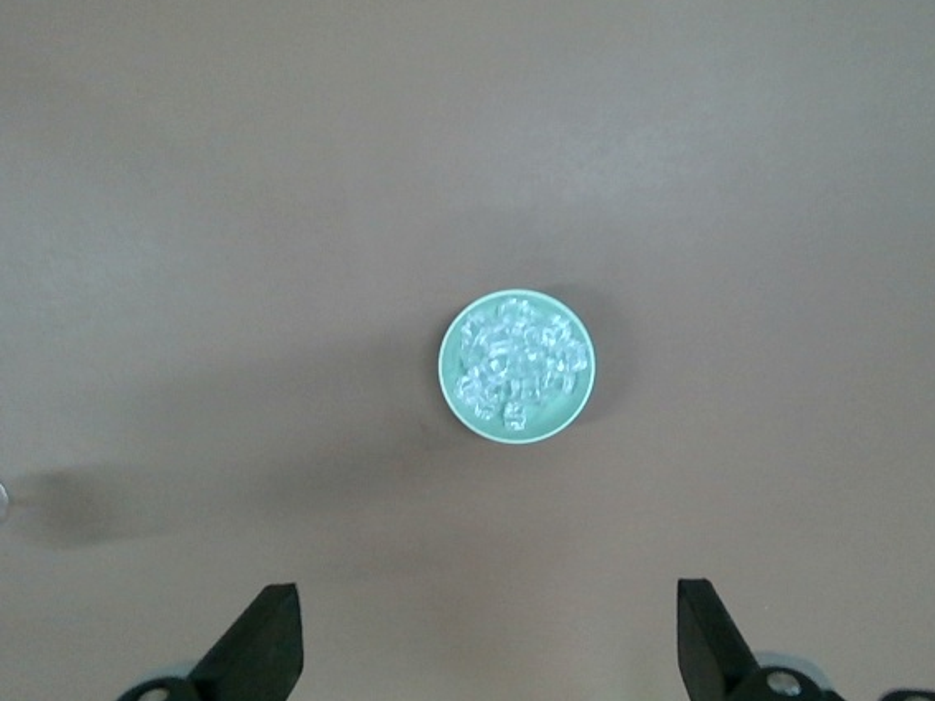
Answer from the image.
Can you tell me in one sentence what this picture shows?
A round, pale green bowl of small clear pieces sits on a plain greyish-brown surface, with two black gripper fingers at the bottom edge.
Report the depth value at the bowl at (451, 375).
22.2 in
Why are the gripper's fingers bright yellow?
They aren't yellow; the gripper's fingers are black.
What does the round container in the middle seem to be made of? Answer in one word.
Plastic
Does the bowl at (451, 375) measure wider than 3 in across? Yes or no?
yes
